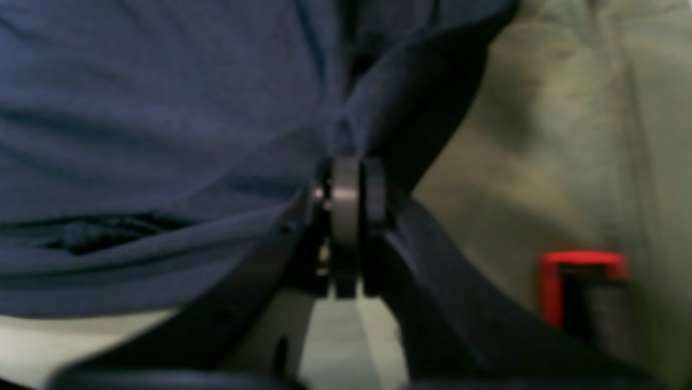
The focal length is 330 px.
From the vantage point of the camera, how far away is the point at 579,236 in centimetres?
15.0

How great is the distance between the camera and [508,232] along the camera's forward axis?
0.517ft

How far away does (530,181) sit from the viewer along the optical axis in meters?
0.160

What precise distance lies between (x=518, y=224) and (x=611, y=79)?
84 millimetres

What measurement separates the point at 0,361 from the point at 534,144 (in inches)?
12.77

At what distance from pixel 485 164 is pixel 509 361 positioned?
13.3 cm

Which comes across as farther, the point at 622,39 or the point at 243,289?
the point at 622,39

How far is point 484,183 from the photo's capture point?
6.48 inches

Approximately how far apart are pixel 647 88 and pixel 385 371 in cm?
18.5

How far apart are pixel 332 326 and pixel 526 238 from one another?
0.337ft

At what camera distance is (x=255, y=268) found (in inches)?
2.76

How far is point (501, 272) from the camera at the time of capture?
0.154m

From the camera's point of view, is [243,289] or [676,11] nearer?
[243,289]

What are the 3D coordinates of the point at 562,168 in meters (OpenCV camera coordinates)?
(0.104, -0.013, 0.158)

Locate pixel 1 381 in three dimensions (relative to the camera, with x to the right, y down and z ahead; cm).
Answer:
(-20.4, 11.0, 19.6)

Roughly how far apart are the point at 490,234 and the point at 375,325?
71mm

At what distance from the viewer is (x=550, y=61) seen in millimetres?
168

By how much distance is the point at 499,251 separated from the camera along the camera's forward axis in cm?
15.7

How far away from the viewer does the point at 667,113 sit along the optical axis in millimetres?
153

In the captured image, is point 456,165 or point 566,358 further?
point 456,165

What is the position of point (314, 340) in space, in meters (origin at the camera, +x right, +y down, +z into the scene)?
(-0.015, 0.072, 0.163)
